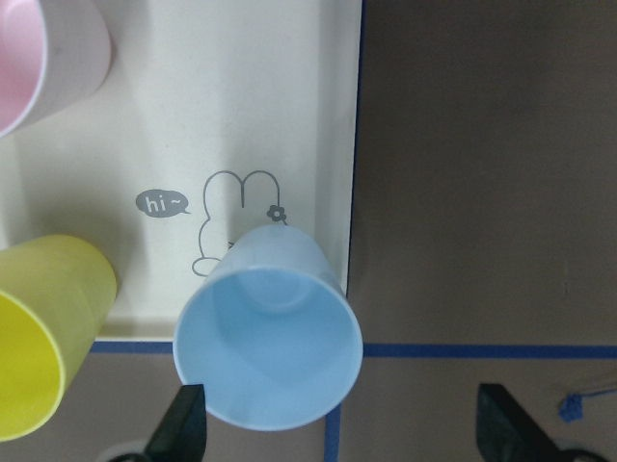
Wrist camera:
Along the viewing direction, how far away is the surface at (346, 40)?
Somewhere near 8.6 inches.

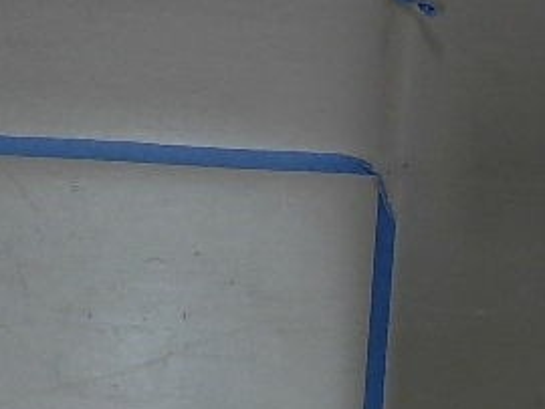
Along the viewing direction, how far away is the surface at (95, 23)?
Somewhere near 18.8 inches.

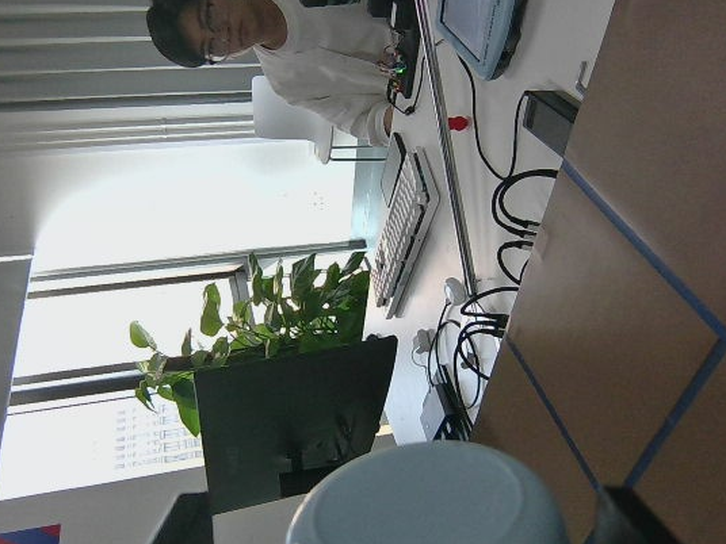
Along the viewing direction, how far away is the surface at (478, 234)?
Somewhere near 38.2 inches.

